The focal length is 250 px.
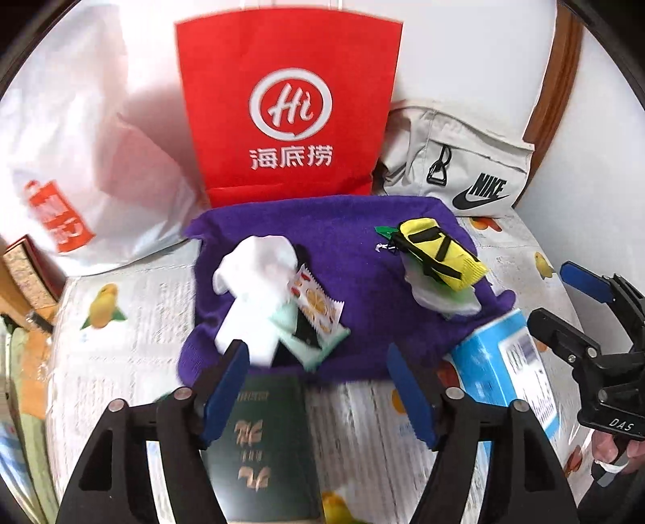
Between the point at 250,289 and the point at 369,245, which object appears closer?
the point at 250,289

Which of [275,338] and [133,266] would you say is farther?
[133,266]

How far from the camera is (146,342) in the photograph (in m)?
0.215

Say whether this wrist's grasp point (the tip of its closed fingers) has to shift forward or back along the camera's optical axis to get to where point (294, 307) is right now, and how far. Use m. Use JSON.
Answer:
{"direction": "forward", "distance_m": 0.077}

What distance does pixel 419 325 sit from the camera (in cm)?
24.4

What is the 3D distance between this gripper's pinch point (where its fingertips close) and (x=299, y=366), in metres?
0.070

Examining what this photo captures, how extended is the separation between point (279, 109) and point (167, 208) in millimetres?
171

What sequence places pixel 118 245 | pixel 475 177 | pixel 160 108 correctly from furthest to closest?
pixel 475 177
pixel 160 108
pixel 118 245

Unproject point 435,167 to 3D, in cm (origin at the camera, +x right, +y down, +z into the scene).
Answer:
(16.9, -16.3, 30.4)

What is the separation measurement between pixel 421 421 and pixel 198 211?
0.342m

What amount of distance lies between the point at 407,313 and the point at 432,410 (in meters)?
0.199

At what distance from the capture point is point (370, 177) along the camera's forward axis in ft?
1.010

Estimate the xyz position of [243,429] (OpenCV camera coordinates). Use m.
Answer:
(-0.049, 0.097, 0.135)

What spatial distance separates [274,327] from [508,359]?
0.221m

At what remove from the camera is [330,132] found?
9.55 inches

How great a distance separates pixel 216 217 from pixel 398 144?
0.270 m

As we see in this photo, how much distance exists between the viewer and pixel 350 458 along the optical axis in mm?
177

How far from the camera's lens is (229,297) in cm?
23.3

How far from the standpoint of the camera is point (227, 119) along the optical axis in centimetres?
20.8

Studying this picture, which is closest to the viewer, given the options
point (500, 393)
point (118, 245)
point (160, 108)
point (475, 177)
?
point (500, 393)

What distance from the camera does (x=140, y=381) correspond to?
0.191 meters

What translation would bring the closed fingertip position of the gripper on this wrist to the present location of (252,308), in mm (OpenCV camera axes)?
(-54, -12, 67)

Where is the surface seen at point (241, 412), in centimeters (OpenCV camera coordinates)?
(-5.1, 8.7, 14.1)

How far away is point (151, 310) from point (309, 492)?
0.799 ft

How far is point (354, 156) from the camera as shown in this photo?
27.5 cm

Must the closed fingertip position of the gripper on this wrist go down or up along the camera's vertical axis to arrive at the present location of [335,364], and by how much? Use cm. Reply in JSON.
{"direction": "down", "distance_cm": 3.3}

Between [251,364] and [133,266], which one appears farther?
[133,266]
